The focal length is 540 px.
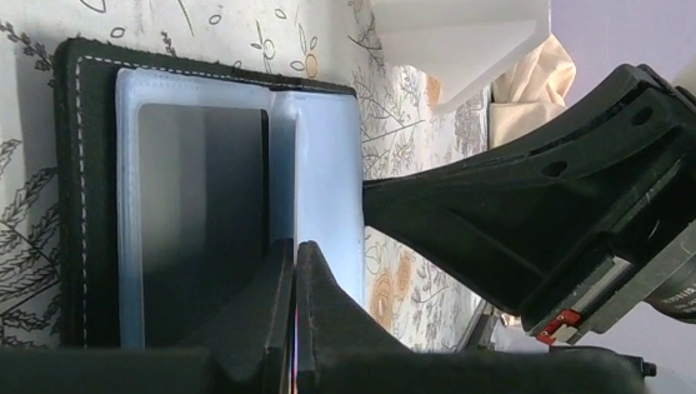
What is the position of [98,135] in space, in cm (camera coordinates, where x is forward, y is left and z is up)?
(9.7, 4.7, 1.1)

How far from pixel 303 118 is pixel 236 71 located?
31 mm

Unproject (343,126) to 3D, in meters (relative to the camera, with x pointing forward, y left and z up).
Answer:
(0.202, 0.002, 0.026)

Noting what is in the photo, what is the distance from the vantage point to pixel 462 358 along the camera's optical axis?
34 millimetres

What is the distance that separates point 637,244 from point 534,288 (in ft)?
0.13

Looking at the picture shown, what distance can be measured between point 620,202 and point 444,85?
4.12 inches

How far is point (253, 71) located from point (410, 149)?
0.19 meters

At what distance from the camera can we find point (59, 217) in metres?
0.10

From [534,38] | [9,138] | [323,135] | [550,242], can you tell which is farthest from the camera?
[534,38]

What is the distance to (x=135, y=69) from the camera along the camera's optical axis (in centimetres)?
10.4

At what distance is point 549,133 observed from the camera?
22.0 cm

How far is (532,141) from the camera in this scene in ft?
0.72

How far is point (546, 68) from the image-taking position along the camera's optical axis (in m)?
0.66

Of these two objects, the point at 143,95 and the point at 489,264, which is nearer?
the point at 143,95

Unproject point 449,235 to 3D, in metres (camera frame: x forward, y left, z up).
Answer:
(0.226, -0.041, -0.016)

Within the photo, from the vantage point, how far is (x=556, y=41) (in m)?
0.71

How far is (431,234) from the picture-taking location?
0.748 feet

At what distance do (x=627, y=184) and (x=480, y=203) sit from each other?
5.1 cm

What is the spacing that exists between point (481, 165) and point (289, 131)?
0.298ft

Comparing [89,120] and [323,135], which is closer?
[89,120]

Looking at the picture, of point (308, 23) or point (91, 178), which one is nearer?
point (91, 178)

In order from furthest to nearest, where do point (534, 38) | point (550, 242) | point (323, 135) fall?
point (534, 38), point (550, 242), point (323, 135)

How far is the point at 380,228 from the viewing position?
0.23 metres
